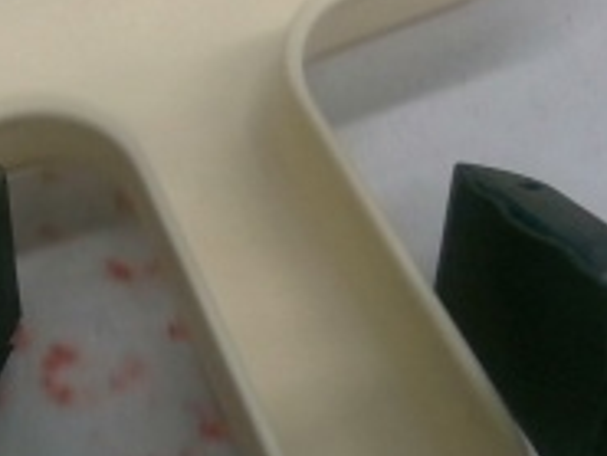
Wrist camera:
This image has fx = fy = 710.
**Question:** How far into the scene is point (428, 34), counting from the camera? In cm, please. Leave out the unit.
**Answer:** 12.5

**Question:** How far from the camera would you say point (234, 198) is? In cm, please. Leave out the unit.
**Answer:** 10.2

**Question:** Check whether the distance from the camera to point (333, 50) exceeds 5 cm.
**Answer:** Yes.

